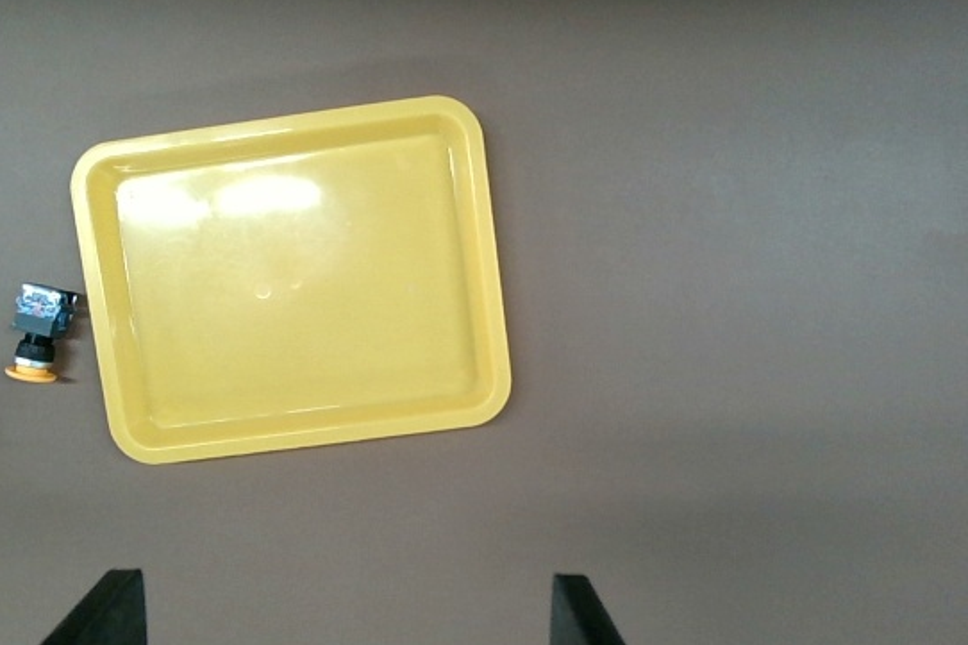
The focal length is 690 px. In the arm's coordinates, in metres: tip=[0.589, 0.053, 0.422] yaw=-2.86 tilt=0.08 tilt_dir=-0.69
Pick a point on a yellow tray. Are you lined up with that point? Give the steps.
Yellow tray: at (292, 272)
Spot straight below the gripper: (406, 381)
Error right in the image ≈ -0.095 m
Error up in the image ≈ 0.093 m
Image right, in the arm's axes = (cos(yaw), sin(yaw)) = (cos(-2.86), sin(-2.86)) = (-0.961, -0.278)
Image up, in the arm's axes = (-sin(yaw), cos(yaw)) = (0.278, -0.961)
Move = error right * image right + error up * image up = -0.095 * (-0.961, -0.278) + 0.093 * (0.278, -0.961) = (0.117, -0.063) m
New position = tip + move = (0.589, 0.053) + (0.117, -0.063) = (0.706, -0.010) m
Distance to move = sqrt(0.117^2 + (-0.063)^2) = 0.133 m
Lined up (within 0.02 m)? 0.133 >= 0.02, so no
